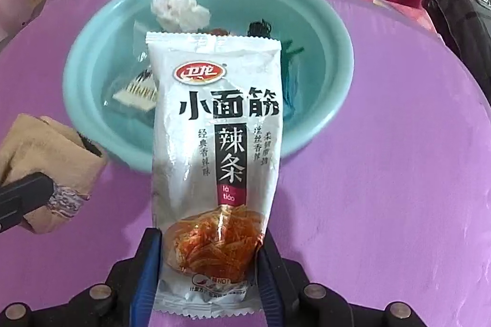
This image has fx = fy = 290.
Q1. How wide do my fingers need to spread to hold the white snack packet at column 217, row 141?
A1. 0.050 metres.

